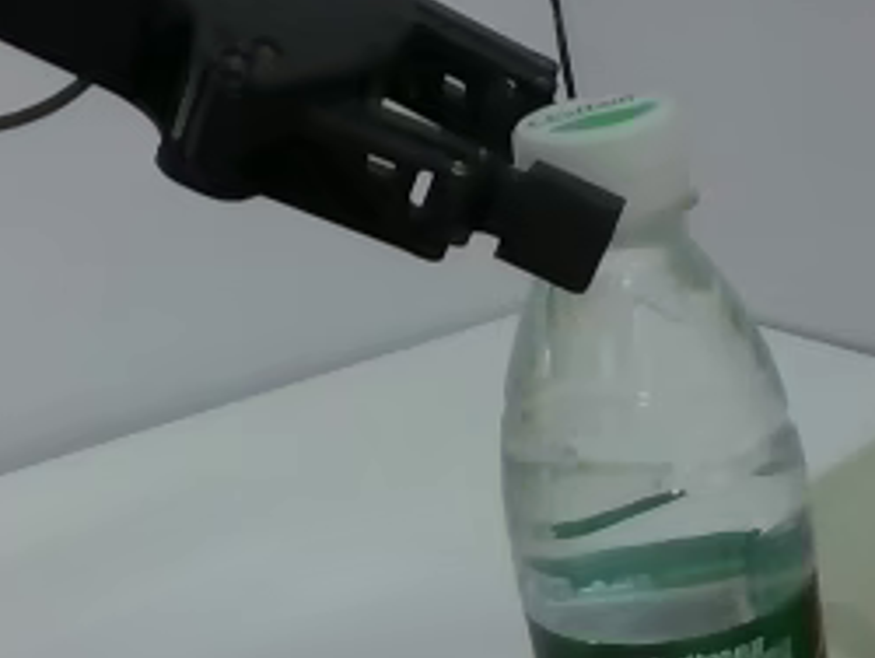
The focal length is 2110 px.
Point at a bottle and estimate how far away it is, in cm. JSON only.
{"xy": [656, 467], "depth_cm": 41.9}
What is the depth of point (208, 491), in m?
0.818
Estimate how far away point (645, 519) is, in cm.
42.1
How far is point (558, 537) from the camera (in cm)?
43.0
